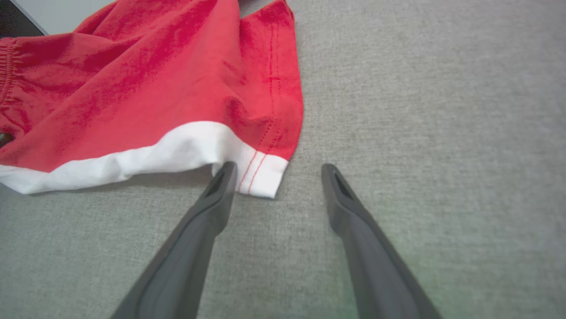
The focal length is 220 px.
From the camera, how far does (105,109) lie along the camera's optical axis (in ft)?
0.514

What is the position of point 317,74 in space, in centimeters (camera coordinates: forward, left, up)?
(13.2, -2.1, 4.9)

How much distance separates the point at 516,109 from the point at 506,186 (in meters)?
0.040

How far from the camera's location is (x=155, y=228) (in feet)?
0.353

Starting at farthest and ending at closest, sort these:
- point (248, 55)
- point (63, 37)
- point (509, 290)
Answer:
1. point (63, 37)
2. point (248, 55)
3. point (509, 290)

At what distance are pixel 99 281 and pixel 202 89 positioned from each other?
11.0cm

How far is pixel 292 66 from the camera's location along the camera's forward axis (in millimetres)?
134

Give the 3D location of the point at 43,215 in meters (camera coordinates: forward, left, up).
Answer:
(0.133, 0.155, -0.039)

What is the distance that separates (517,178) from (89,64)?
28.4 centimetres

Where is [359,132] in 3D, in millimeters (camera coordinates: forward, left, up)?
(105, -38, 11)

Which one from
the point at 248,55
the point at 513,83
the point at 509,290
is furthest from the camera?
the point at 248,55

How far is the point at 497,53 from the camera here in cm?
11.1

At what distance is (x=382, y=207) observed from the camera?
8.7 cm

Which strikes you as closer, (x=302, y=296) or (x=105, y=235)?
(x=302, y=296)

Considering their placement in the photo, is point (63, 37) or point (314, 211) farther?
point (63, 37)

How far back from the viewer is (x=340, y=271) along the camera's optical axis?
0.268 feet

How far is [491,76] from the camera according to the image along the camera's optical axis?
0.343 ft

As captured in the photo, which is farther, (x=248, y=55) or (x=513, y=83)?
(x=248, y=55)

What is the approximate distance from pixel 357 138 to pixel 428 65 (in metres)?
0.060

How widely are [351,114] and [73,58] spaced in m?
0.228

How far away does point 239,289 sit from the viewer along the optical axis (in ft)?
0.290

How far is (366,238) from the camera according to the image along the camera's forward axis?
0.068 m
